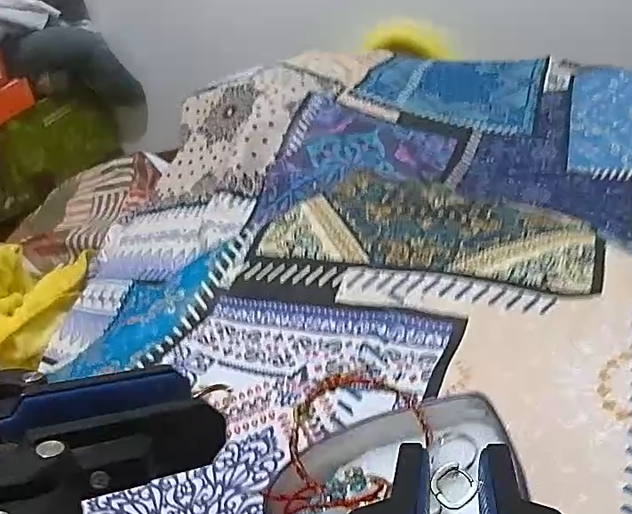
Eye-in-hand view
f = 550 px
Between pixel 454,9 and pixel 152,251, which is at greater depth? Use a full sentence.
Measured from the camera, the farther of pixel 454,9 and pixel 152,251 is pixel 454,9.
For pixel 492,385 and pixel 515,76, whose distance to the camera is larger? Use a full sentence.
For pixel 492,385 versus pixel 515,76, the deeper object is pixel 515,76.
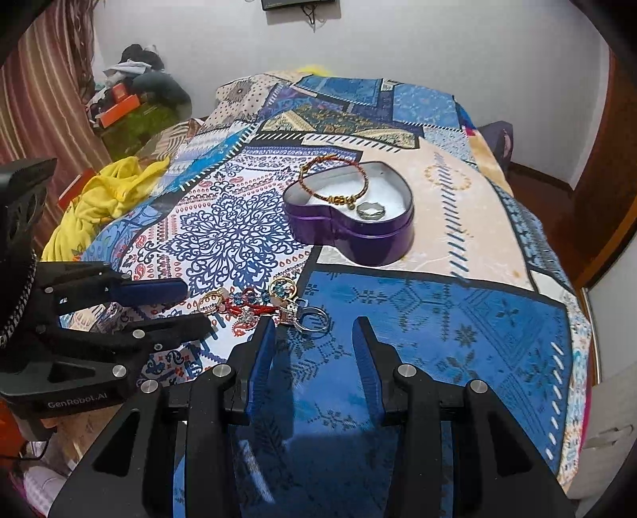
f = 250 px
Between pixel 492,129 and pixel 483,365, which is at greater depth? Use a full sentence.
Measured from the camera, the farther of pixel 492,129 and pixel 483,365 is pixel 492,129.
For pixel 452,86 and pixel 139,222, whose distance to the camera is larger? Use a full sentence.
For pixel 452,86 versus pixel 139,222, the deeper object is pixel 452,86.
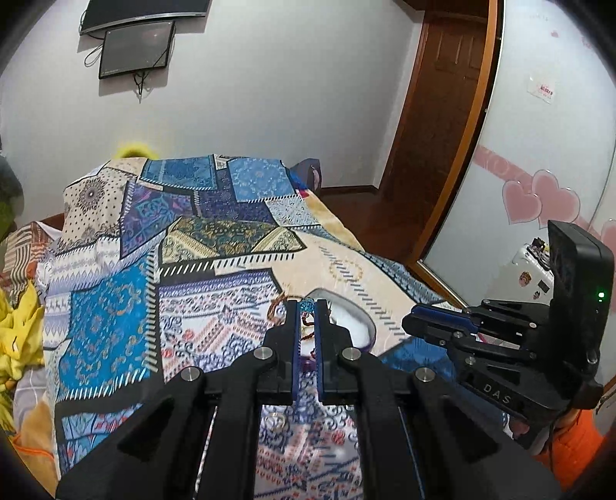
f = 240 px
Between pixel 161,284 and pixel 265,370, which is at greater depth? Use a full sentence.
Measured from the camera, the farther of pixel 161,284 and pixel 265,370 is pixel 161,284.
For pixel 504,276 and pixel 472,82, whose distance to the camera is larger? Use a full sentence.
For pixel 504,276 versus pixel 472,82, the deeper object is pixel 472,82.
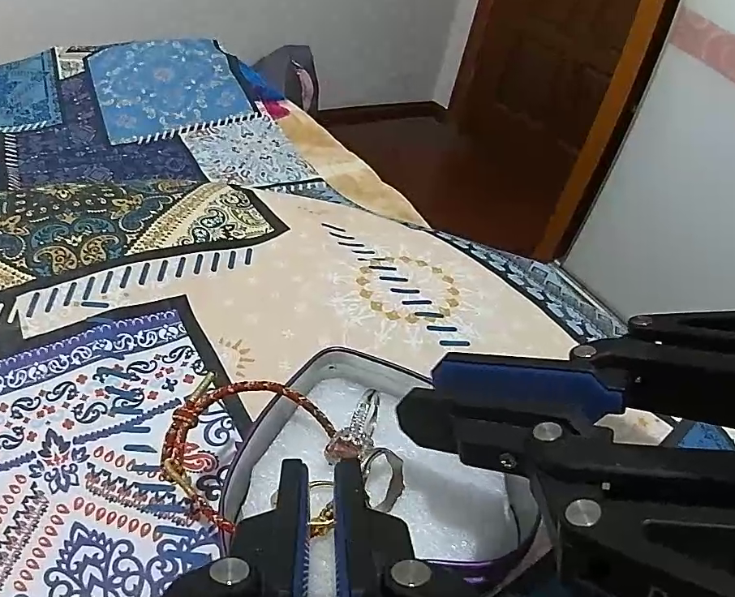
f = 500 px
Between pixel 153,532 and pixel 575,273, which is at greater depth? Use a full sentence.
Measured from the camera, the farther of pixel 153,532 and pixel 575,273 is pixel 575,273.
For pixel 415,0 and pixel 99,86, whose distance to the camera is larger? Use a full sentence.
For pixel 415,0 versus pixel 99,86, the deeper object is pixel 415,0.
